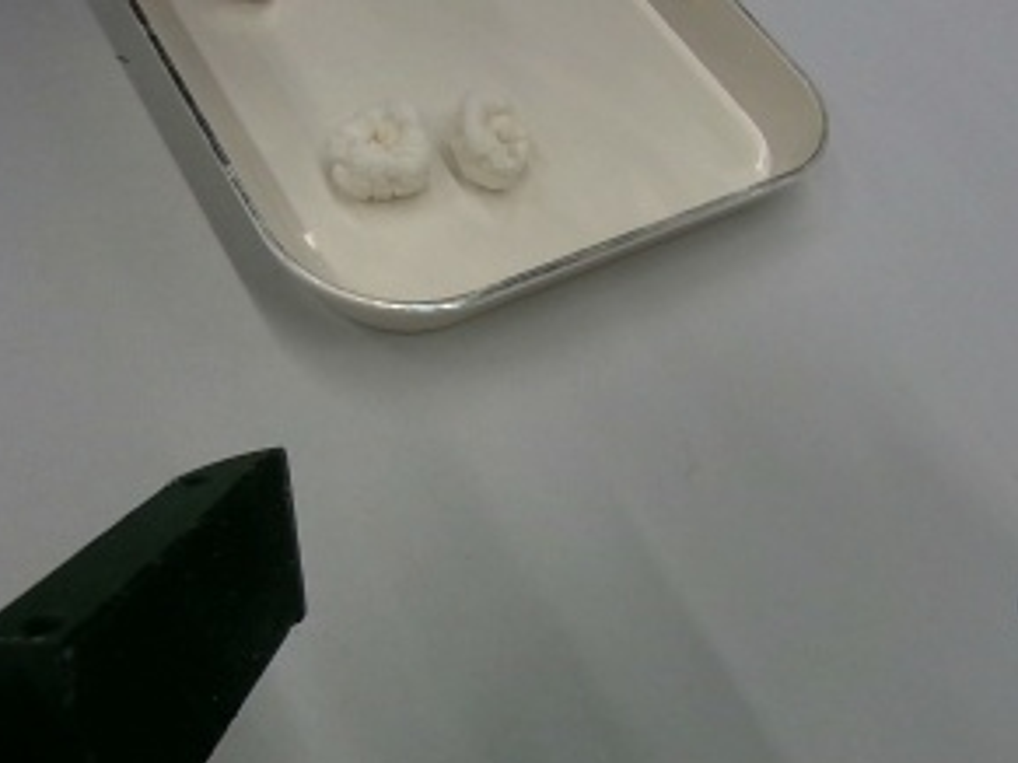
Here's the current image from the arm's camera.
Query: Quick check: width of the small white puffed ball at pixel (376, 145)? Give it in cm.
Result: I'd say 2.2 centimeters.
